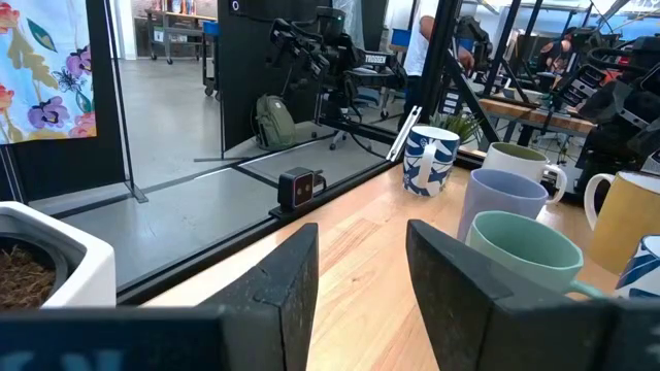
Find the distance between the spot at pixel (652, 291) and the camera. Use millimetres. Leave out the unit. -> 281
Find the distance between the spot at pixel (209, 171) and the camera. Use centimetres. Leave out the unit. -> 261.8
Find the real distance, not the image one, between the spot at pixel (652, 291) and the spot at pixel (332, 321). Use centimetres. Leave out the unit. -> 27.2
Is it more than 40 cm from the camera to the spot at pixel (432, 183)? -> yes
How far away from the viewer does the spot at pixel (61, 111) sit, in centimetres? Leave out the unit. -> 144.8
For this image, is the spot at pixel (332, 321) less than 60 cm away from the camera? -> yes
